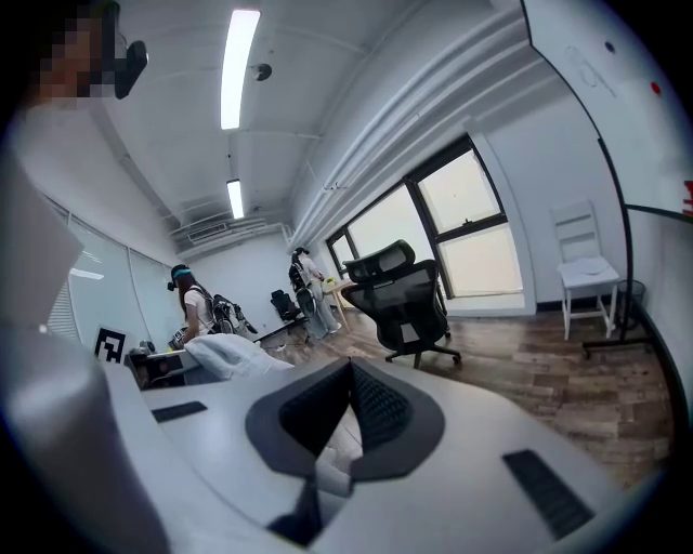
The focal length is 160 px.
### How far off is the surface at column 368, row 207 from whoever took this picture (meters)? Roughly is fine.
2.5 m.

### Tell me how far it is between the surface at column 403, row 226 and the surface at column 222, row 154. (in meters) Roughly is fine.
3.0 m.

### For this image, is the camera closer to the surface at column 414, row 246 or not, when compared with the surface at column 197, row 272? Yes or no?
Yes.

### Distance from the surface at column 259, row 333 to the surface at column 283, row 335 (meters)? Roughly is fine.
0.8 m.

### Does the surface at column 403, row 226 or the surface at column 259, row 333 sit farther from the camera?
The surface at column 259, row 333.

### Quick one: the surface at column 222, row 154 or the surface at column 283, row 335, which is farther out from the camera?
The surface at column 283, row 335.

